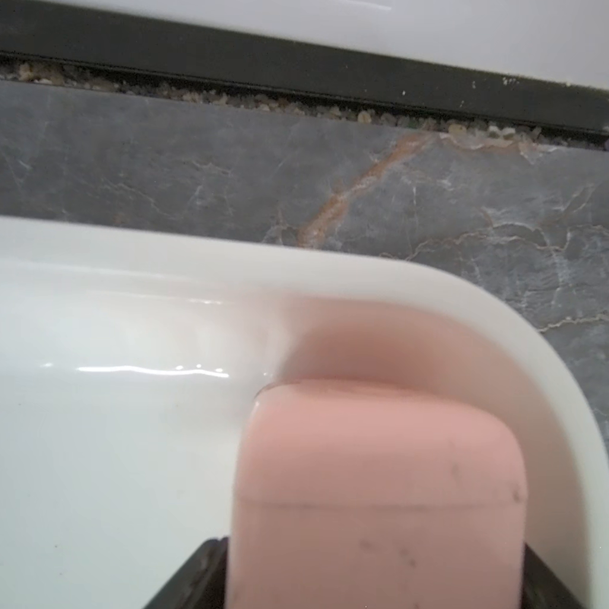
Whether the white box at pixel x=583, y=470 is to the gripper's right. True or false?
true

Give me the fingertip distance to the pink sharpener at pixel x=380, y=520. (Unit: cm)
4 cm away.

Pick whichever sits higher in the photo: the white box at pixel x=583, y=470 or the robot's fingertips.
In the photo, the white box at pixel x=583, y=470 appears higher than the robot's fingertips.

